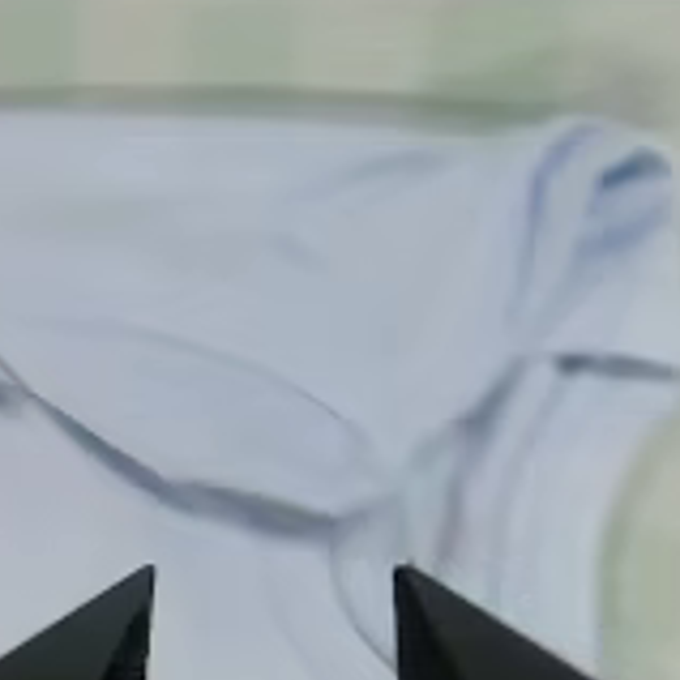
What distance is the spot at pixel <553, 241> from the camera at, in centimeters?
Approximately 30.4 cm.
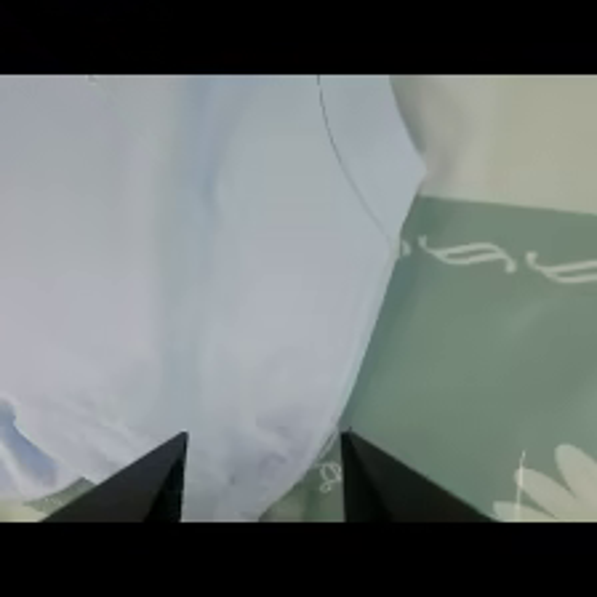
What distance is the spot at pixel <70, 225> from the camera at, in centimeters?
Approximately 31.0 cm.
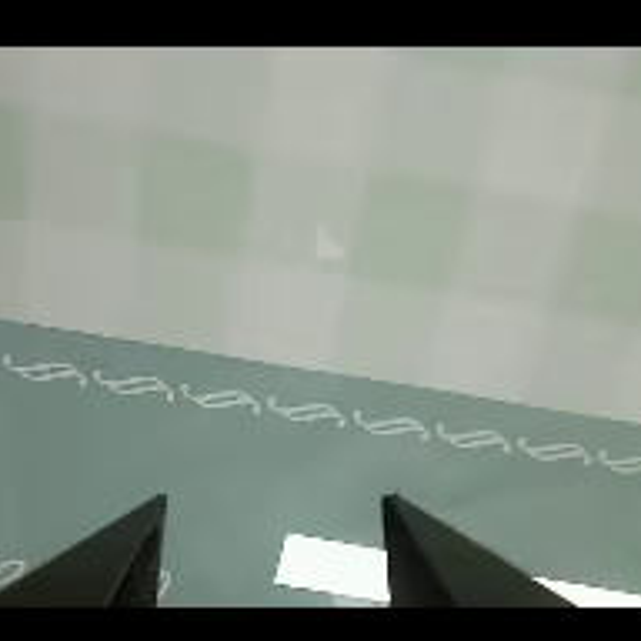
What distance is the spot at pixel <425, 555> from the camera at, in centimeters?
Approximately 15.8 cm.
